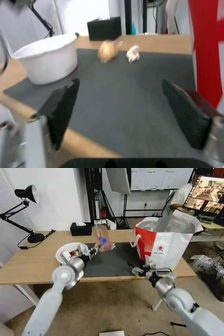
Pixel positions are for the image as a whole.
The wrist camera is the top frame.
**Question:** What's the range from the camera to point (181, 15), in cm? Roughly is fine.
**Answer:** approx. 250 cm

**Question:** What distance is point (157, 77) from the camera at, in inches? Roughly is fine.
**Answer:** approx. 14 in

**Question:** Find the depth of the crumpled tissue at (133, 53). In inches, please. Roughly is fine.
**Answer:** approx. 18 in

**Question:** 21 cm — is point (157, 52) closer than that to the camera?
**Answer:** no

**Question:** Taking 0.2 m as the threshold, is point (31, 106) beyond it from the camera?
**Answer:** yes

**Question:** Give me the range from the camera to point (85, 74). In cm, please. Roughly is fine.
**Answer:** approx. 45 cm

